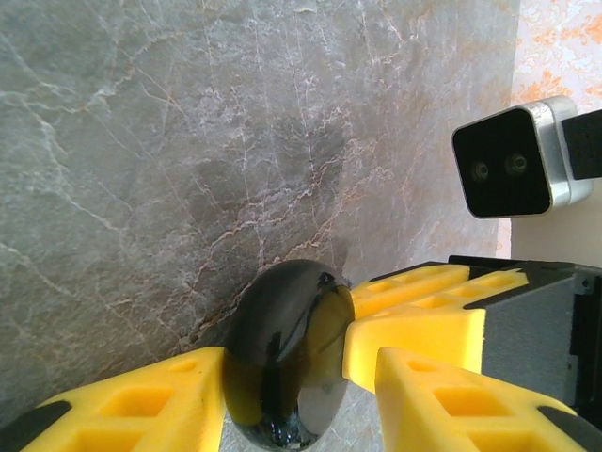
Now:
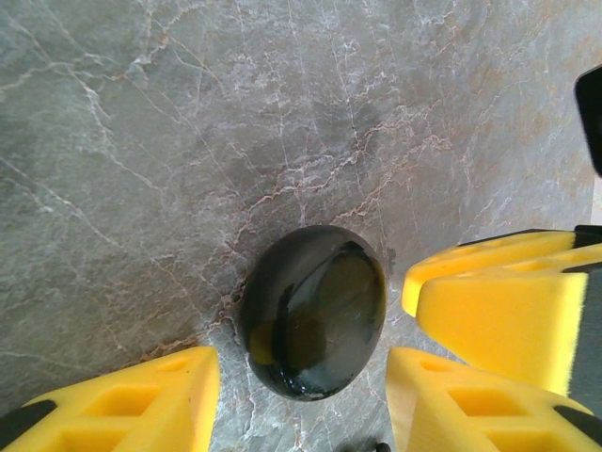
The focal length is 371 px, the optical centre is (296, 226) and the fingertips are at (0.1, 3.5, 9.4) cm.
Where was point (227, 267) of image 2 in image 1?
[186, 308]
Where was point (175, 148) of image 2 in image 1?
[137, 185]
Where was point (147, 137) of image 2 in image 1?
[107, 174]
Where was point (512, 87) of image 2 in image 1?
[442, 122]
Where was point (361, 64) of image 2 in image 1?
[320, 99]
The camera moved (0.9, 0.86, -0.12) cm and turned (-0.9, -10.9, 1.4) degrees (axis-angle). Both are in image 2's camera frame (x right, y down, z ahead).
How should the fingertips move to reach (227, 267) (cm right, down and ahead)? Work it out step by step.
Match in image 1: (186, 308)
Lens distortion: small
With the camera's turn undone = (186, 308) rotated by (0.9, 10.9, -1.4) degrees = (262, 301)
Parallax in x = 262 - 227 = 35 px
Pixels from centre = 262 - 296 = -34 px
Depth = (focal length × move right - pixels from centre × move ahead) / parallax = (371 × 0.9 - (-34) × (-0.12)) / 35 = (333.9 - 4.08) / 35 = 329.82 / 35 = 9.4 cm
Right of the camera = (x - centre x) × depth / focal length = (227 - 296) × 9.4 / 371 = -1.7 cm
Down from the camera = (y - centre y) × depth / focal length = (267 - 226) × 9.4 / 371 = 1.0 cm
Offset = (right, down, depth) - fingertips = (-1.7, 1.0, 9.4) - (0.1, 3.5, 9.4) = (-1.8, -2.5, 0.0) cm
If I closed now, would that point be between the fingertips? no
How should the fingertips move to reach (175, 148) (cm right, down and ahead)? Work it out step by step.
Match in image 1: (137, 185)
Lens distortion: small
With the camera's turn undone = (137, 185) rotated by (0.9, 10.9, -1.4) degrees = (214, 185)
Parallax in x = 214 - 175 = 39 px
Pixels from centre = 214 - 296 = -82 px
Depth = (focal length × move right - pixels from centre × move ahead) / parallax = (371 × 0.9 - (-82) × (-0.12)) / 39 = (333.9 - 9.84) / 39 = 324.06 / 39 = 8.3 cm
Right of the camera = (x - centre x) × depth / focal length = (175 - 296) × 8.3 / 371 = -2.7 cm
Down from the camera = (y - centre y) × depth / focal length = (148 - 226) × 8.3 / 371 = -1.7 cm
Offset = (right, down, depth) - fingertips = (-2.7, -1.7, 8.3) - (0.1, 3.5, 9.4) = (-2.8, -5.2, -1.1) cm
If I closed now, would that point be between the fingertips? no
